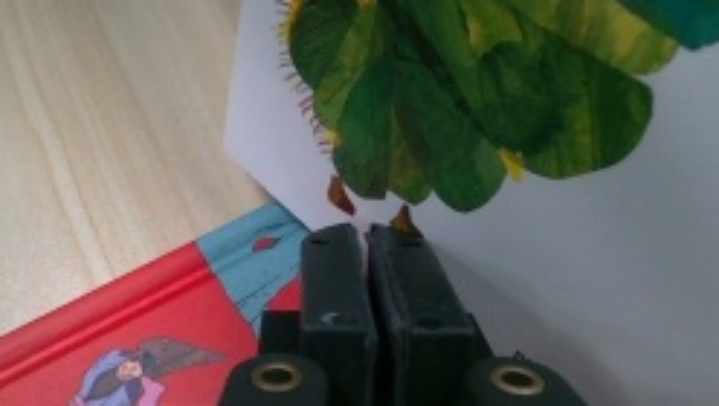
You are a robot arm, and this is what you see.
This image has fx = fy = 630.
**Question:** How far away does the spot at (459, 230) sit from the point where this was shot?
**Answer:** From the viewpoint of this photo, the spot at (459, 230) is 8.6 centimetres away.

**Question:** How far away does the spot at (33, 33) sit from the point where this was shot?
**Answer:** From the viewpoint of this photo, the spot at (33, 33) is 17.1 centimetres away.

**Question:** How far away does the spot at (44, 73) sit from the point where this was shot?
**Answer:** From the viewpoint of this photo, the spot at (44, 73) is 16.3 centimetres away.

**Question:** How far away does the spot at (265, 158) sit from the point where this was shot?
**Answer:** From the viewpoint of this photo, the spot at (265, 158) is 13.2 centimetres away.

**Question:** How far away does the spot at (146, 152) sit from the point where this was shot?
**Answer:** From the viewpoint of this photo, the spot at (146, 152) is 14.8 centimetres away.

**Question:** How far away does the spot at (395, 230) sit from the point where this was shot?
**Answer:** From the viewpoint of this photo, the spot at (395, 230) is 9.3 centimetres away.

